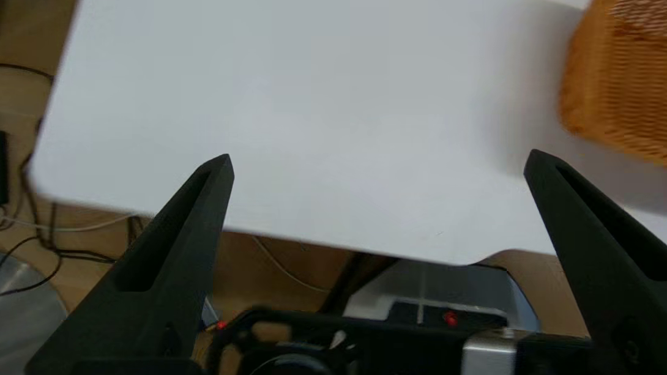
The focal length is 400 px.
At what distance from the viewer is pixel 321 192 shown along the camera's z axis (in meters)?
0.372

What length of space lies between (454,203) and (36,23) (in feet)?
4.075

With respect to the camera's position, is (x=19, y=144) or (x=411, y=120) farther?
(x=19, y=144)

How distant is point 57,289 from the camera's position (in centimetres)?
103.3

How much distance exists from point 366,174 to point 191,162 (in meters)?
0.161

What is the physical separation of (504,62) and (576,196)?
35.8 cm

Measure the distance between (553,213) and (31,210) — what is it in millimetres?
1250

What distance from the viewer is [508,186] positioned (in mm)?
391

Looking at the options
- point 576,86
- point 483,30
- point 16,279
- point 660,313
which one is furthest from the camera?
point 16,279

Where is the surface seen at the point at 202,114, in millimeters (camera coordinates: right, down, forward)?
(-120, -67, 370)

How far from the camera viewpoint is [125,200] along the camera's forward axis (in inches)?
14.03

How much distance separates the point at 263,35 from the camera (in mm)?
385

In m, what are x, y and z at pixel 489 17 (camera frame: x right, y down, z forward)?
(0.168, -0.183, 0.411)

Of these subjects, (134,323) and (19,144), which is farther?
(19,144)

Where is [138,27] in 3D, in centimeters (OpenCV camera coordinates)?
(-18.1, -14.9, 37.4)

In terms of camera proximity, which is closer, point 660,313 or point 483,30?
point 660,313

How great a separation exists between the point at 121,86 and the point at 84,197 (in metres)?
0.104

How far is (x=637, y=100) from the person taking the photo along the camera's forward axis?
0.409m

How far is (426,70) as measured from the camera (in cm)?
39.7

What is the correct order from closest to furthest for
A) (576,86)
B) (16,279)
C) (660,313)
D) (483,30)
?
(660,313)
(576,86)
(483,30)
(16,279)

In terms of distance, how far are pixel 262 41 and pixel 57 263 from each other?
3.174ft

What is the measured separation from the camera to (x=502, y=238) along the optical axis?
0.384 meters

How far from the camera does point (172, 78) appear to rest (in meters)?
0.372
